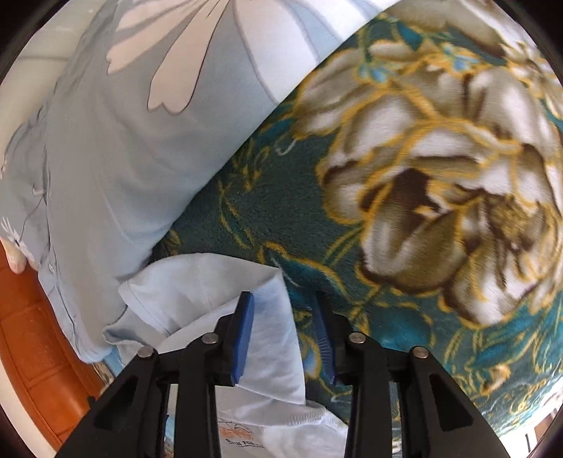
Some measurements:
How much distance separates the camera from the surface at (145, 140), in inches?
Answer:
~3.8 in.
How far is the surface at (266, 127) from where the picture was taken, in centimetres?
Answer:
~11.1 cm.
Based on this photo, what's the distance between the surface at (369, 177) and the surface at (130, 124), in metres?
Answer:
~0.137 m.
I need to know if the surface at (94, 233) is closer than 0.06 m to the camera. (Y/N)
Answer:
N.
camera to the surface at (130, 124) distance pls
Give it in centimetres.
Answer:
~8.9 cm.
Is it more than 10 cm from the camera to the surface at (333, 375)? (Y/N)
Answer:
N.
